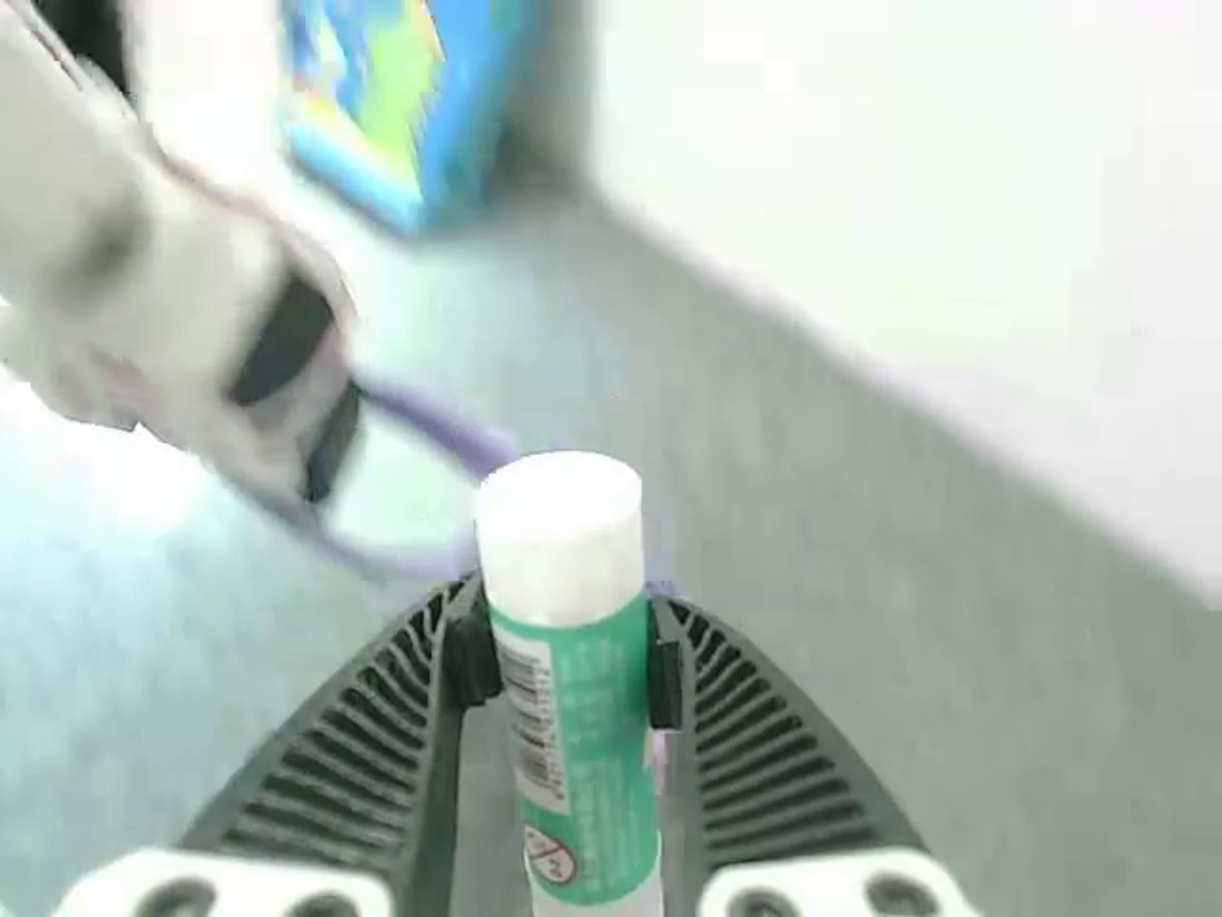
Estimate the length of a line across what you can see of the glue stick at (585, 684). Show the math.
Physical size ≈ 2.0 cm
Edge pixels: (504, 689), (645, 682)
Size in the image = √((645 - 504)² + (689 - 682)²) = 141 px
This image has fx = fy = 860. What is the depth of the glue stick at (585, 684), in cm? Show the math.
Distance = focal length × physical size / size in the image = 860 × 2.0 / 141 = 12.2 cm
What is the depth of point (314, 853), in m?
0.080
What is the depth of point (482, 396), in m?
0.534
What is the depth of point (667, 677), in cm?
11.9
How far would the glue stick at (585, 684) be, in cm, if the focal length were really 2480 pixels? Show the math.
Distance = focal length × physical size / size in the image = 2480 × 2.0 / 141 = 35.2 cm
